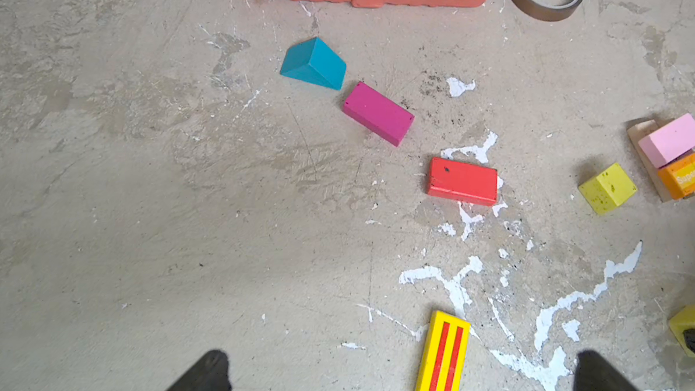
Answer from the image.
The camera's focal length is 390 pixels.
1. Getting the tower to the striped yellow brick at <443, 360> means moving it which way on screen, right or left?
left
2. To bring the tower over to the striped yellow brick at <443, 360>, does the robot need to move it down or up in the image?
down
